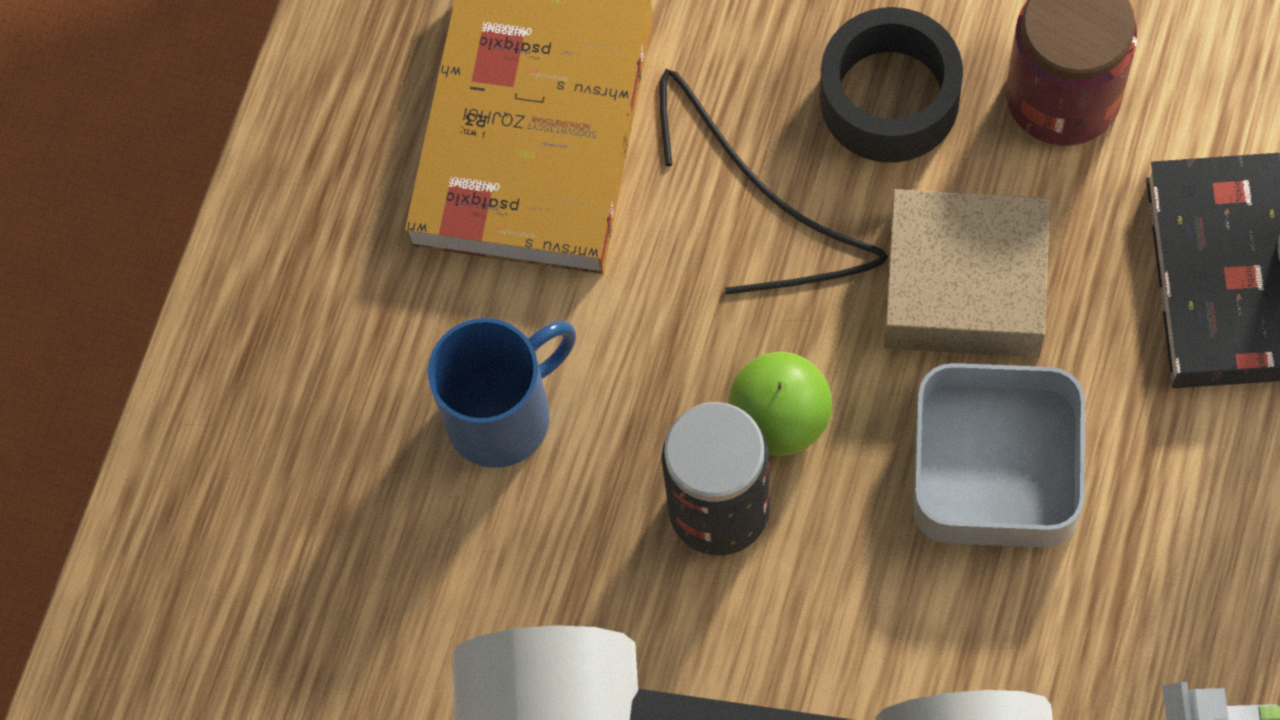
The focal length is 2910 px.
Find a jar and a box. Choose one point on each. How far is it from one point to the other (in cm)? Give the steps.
Jar: at (716, 478), depth ≈ 190.4 cm
Box: at (967, 273), depth ≈ 204.1 cm
Offset across the image ≈ 22.7 cm
Depth offset = 204.1 - 190.4 = 13.7 cm
Straight-line distance = √(offset across the image² + depth offset²) = √(22.7² + 13.7²) = 26.5 cm
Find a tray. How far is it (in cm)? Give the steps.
Pixel: (999, 455)
Edge pixels: (996, 544), (1003, 365)
Size in pixels = √((1003 - 996)² + (544 - 365)²) = 179 px
Physical size ≈ 12.6 cm
Distance from the camera = focal length · physical size / size in pixels = 2910 · 12.6 / 179 = 204.8 cm
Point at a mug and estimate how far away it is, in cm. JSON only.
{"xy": [494, 384], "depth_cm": 207.8}
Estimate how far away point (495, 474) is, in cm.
205.9
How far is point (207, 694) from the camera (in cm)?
201.6
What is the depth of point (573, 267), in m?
2.108
